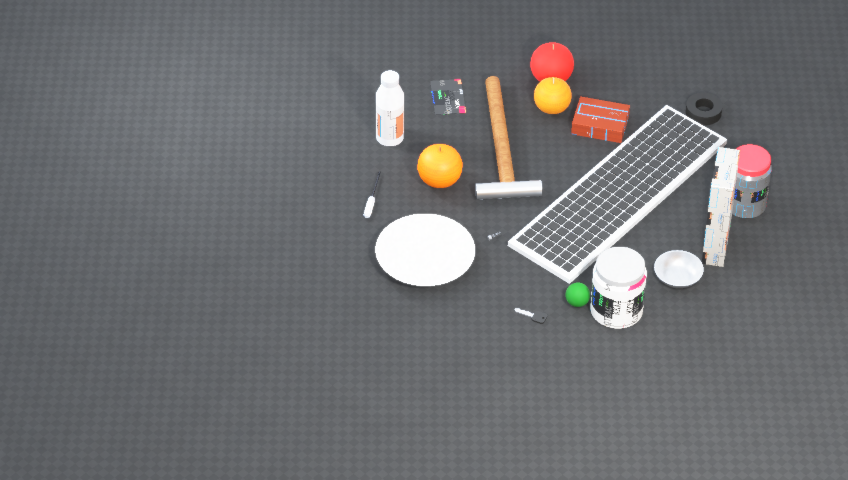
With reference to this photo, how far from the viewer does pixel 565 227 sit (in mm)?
4625

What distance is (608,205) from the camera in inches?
183.40

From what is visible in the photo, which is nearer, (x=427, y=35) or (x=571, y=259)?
(x=571, y=259)

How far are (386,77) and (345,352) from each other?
0.52 metres

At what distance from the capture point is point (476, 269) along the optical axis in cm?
457.7

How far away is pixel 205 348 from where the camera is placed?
4.45 metres

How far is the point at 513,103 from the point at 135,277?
2.473 feet

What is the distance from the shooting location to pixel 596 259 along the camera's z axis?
4.59 metres

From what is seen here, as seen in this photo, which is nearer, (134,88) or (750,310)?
(750,310)

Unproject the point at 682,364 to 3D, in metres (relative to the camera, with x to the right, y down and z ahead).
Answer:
(0.411, 0.198, 4.439)

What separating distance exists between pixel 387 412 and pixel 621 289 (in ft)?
1.38

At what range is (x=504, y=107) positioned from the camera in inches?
190.71

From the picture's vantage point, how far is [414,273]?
4564 millimetres

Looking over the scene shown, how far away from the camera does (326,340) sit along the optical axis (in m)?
4.47

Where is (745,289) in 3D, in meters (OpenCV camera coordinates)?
(0.524, 0.081, 4.553)

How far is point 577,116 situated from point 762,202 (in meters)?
0.37
